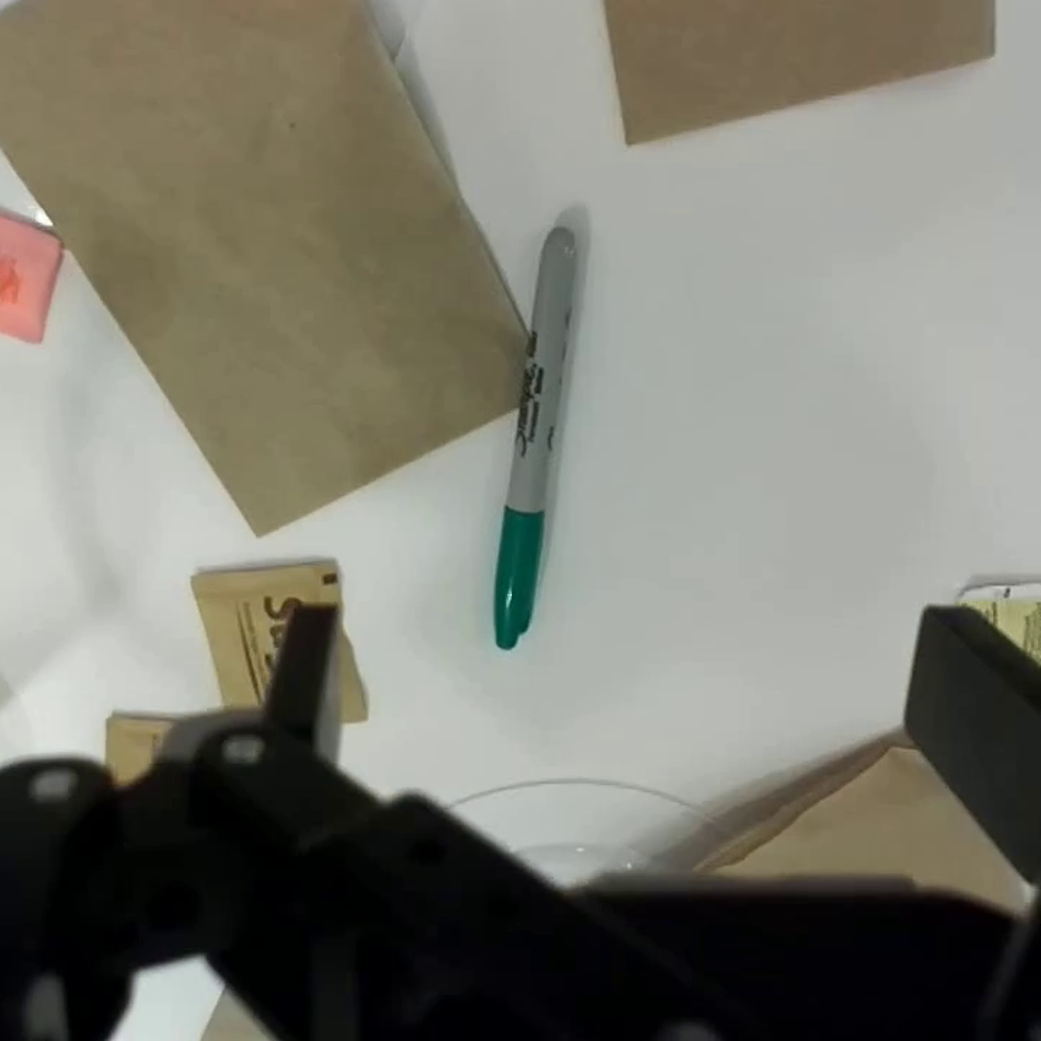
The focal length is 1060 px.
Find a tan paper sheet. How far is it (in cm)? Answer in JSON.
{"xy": [301, 276], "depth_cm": 31.3}
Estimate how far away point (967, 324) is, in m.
0.324
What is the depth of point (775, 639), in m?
0.361
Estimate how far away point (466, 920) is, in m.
0.083
